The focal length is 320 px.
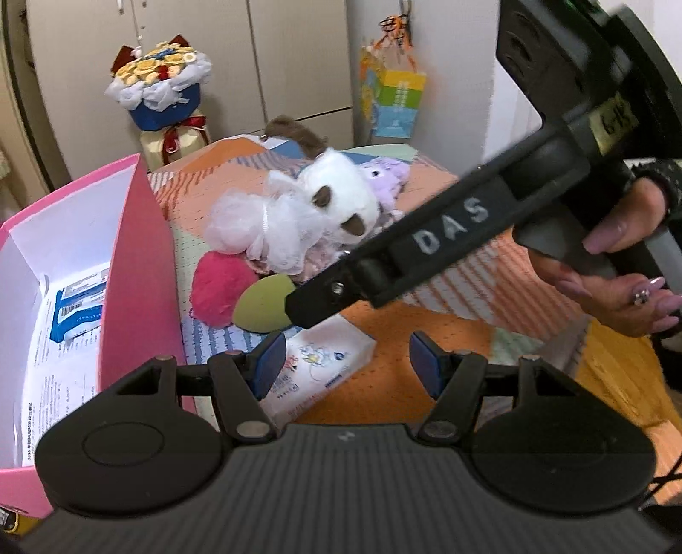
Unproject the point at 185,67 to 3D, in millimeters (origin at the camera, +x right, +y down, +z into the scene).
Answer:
(-372, -453, 573)

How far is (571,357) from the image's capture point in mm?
234

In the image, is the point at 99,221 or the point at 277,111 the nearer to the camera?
the point at 99,221

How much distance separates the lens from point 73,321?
0.209 meters

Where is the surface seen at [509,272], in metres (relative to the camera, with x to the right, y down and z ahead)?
(0.152, 0.009, 0.264)

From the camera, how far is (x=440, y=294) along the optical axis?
25.2 centimetres

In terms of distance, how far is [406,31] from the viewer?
2.172ft

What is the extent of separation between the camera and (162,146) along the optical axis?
0.677 meters

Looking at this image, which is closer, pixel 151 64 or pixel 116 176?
pixel 116 176

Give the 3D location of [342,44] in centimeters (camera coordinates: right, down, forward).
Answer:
(-0.5, -77.5, 94.1)

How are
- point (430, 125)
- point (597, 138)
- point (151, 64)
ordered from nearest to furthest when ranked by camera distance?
point (597, 138) → point (151, 64) → point (430, 125)

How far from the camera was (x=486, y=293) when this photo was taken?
24.8cm

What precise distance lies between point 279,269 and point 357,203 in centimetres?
8.5

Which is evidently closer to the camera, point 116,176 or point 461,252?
point 461,252

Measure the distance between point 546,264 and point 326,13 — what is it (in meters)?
1.118

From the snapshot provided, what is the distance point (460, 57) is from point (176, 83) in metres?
0.648

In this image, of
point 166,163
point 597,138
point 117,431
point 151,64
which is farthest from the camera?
point 166,163

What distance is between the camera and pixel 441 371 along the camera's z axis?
10.0 cm

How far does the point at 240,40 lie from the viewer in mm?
774

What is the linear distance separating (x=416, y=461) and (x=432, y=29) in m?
0.862

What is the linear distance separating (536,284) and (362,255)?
0.235 meters

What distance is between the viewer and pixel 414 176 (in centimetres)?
39.4

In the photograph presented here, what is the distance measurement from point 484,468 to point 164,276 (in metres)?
0.260
